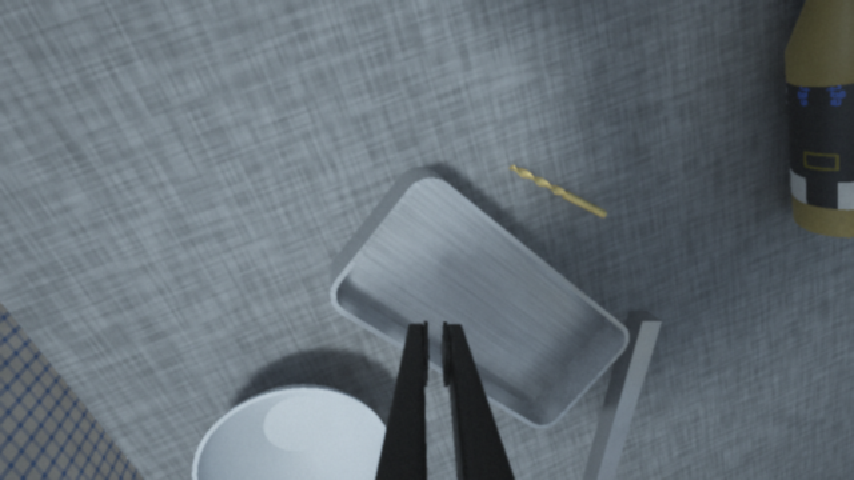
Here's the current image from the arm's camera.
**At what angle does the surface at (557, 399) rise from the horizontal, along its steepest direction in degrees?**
90°.

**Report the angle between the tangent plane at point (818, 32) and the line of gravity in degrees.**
5°.

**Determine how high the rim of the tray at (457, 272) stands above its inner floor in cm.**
1.9 centimeters.

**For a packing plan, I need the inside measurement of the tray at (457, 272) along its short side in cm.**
6.4 centimeters.

